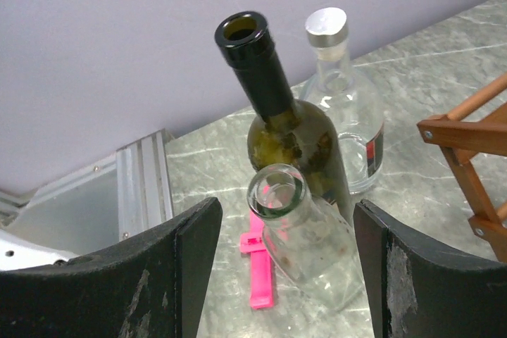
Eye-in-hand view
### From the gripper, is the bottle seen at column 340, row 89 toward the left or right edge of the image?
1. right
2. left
1

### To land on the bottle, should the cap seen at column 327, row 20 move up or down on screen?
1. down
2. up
1

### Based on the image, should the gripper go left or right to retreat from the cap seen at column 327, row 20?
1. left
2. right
1

